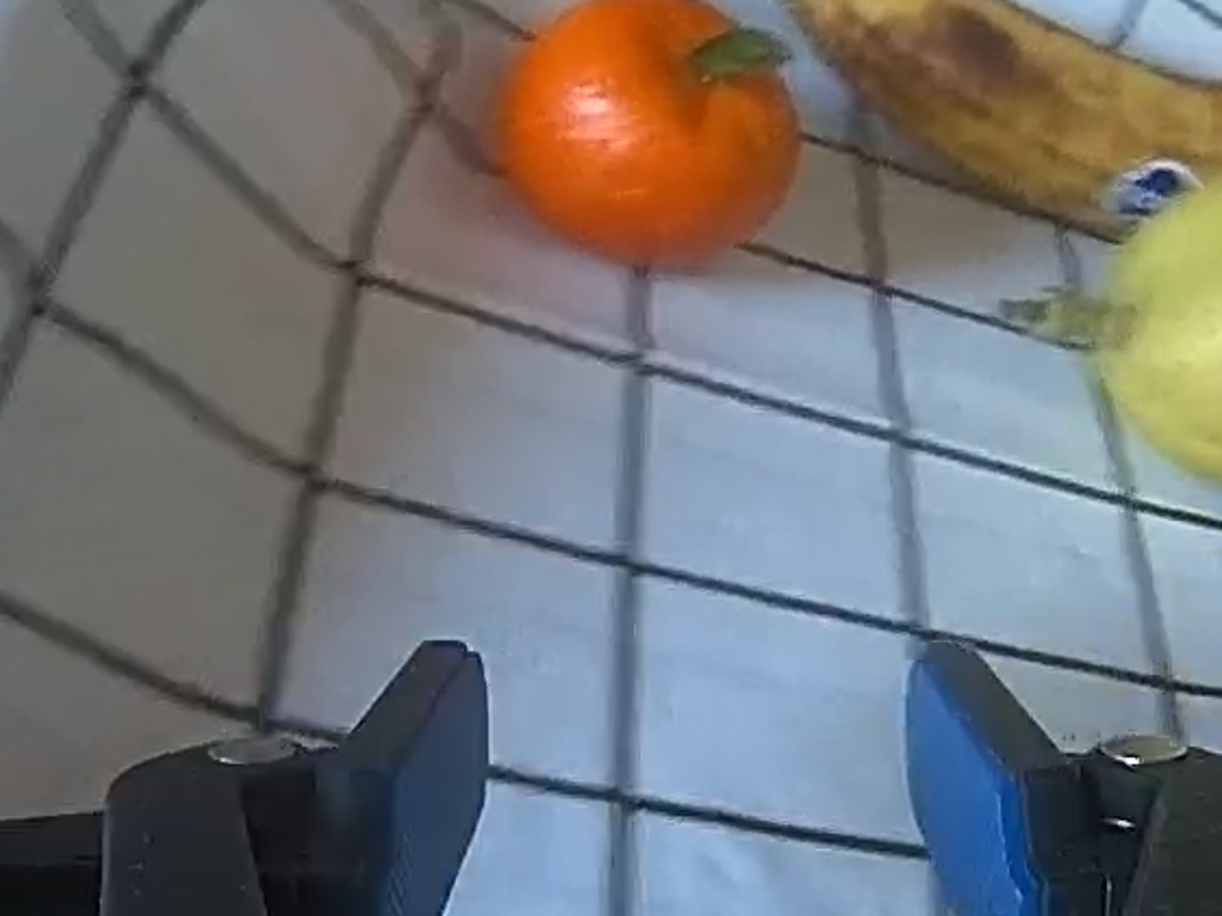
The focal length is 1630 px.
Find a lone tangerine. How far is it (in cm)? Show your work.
Location: (647, 126)
Opposite edges: (512, 59), (786, 196)
Apparent span = sqrt((786 - 512)^2 + (196 - 59)^2) = 306 px
Physical span ≈ 4.9 cm
Depth = focal length * physical span / apparent span = 1630 * 4.9 / 306 = 26.1 cm
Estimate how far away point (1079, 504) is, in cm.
27.7
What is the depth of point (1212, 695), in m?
0.257
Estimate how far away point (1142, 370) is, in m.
0.275
